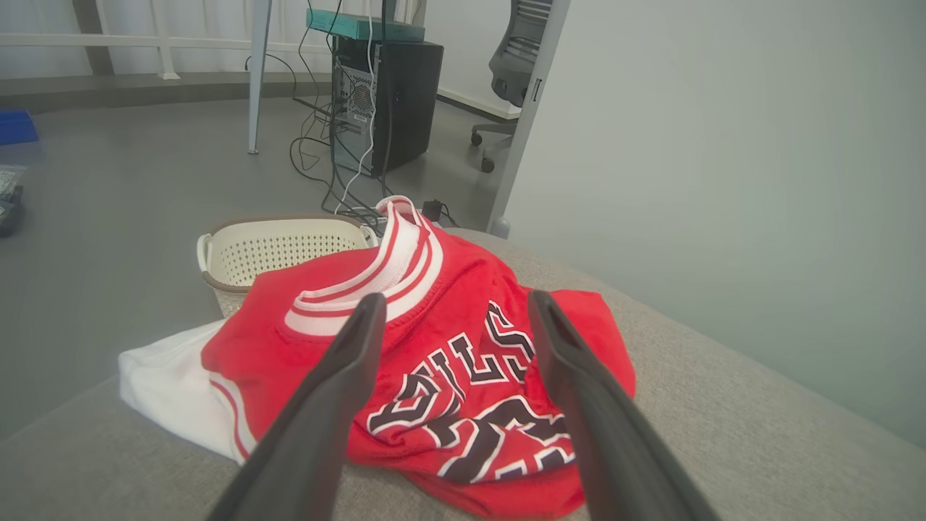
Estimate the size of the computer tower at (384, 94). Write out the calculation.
Real size ≈ 45.6 cm
Edges: (379, 174), (388, 41)
Apparent size = √((388 − 379)² + (174 − 41)²) = 133 px
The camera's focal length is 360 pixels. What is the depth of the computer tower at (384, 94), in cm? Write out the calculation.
Depth = focal length × real size ÷ apparent size = 360 × 45.6 ÷ 133 = 123.4 cm
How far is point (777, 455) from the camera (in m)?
0.22
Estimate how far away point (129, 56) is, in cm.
155.9
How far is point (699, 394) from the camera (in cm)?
25.4
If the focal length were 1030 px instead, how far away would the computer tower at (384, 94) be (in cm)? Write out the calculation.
Depth = focal length × real size ÷ apparent size = 1030 × 45.6 ÷ 133 = 353.1 cm
